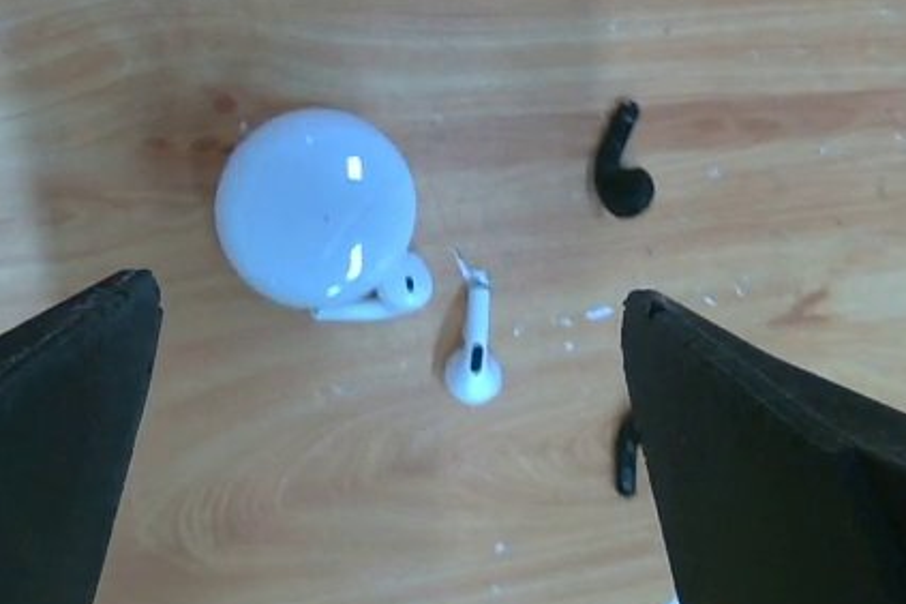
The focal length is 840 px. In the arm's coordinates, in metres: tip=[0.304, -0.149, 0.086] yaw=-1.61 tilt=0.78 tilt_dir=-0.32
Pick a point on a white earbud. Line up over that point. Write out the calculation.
White earbud: pixel (405, 288)
Going straight down, the gripper lands at: (328, 247)
Offset right in the picture ≈ 0.024 m
Offset up in the picture ≈ -0.014 m
Picture right, in the arm's axes = (cos(yaw), sin(yaw)) = (cos(-1.61), sin(-1.61)) = (-0.039, -0.999)
Picture up, in the arm's axes = (-sin(yaw), cos(yaw)) = (0.999, -0.039)
Move = offset right · picture right + offset up · picture up = 0.024 · (-0.039, -0.999) + (-0.014) · (0.999, -0.039) = (-0.015, -0.023) m
Goal = tip + move = (0.304, -0.149) + (-0.015, -0.023) = (0.289, -0.172) m
Distance to move = √((-0.015)² + (-0.023)²) = 0.027 m
Lined up already (within 0.02 m)? 0.027 ≥ 0.02, so no
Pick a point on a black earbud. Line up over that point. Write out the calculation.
Black earbud: pixel (624, 189)
Going straight down, the gripper lands at: (328, 247)
Offset right in the picture ≈ 0.086 m
Offset up in the picture ≈ 0.011 m
Picture right, in the arm's axes = (cos(yaw), sin(yaw)) = (cos(-1.61), sin(-1.61)) = (-0.039, -0.999)
Picture up, in the arm's axes = (-sin(yaw), cos(yaw)) = (0.999, -0.039)
Move = offset right · picture right + offset up · picture up = 0.086 · (-0.039, -0.999) + 0.011 · (0.999, -0.039) = (0.008, -0.086) m
Goal = tip + move = (0.304, -0.149) + (0.008, -0.086) = (0.312, -0.235) m
Distance to move = √(0.008² + (-0.086)²) = 0.086 m
Lined up already (within 0.02 m)? 0.086 ≥ 0.02, so no
